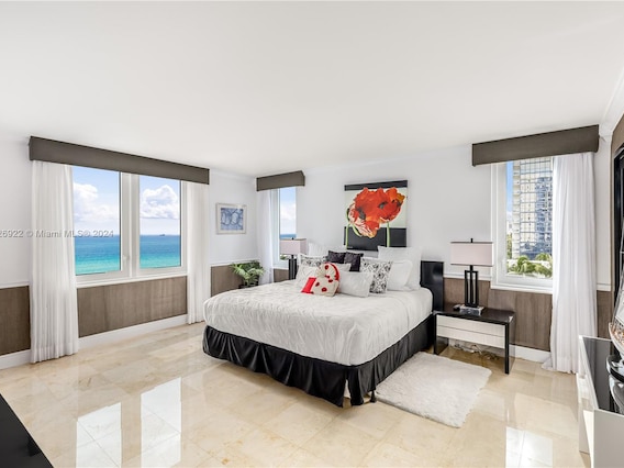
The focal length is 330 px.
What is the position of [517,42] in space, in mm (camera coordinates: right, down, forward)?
(1145, -1064, 1774)

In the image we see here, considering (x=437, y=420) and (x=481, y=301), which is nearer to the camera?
(x=437, y=420)

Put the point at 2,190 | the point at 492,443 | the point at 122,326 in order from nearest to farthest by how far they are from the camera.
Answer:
1. the point at 492,443
2. the point at 2,190
3. the point at 122,326

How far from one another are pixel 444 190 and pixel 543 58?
7.60 ft

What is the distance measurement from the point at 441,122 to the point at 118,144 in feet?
11.9

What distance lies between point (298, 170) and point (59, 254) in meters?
3.41

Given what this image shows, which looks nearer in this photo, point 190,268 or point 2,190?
point 2,190

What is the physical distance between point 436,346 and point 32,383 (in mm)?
4139

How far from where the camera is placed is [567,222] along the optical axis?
3.24 metres

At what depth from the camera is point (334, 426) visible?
2.44 meters

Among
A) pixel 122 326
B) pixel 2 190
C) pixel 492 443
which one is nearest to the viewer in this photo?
pixel 492 443

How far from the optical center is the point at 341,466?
2018mm

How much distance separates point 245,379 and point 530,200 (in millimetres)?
3629

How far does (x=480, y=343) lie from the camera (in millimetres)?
3456

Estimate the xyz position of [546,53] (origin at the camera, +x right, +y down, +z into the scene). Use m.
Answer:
(1.39, -1.07, 1.89)

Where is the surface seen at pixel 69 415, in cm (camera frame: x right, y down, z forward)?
(-189, 142, 264)

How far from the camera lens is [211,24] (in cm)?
168

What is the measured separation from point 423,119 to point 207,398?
125 inches

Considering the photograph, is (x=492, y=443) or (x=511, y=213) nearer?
(x=492, y=443)

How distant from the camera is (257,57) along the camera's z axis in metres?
1.99

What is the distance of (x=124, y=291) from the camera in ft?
14.9

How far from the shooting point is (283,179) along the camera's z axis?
5733 millimetres

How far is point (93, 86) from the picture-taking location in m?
2.39
